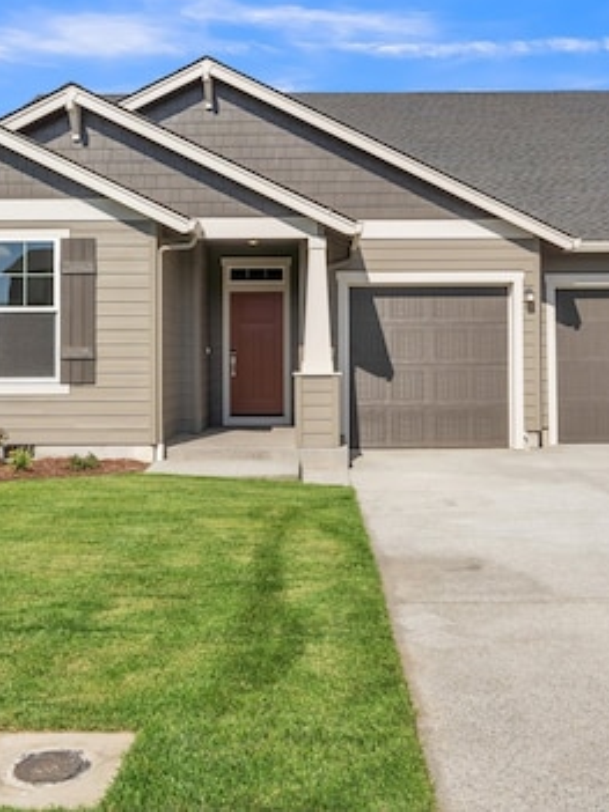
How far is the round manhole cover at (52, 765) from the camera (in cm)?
291.6
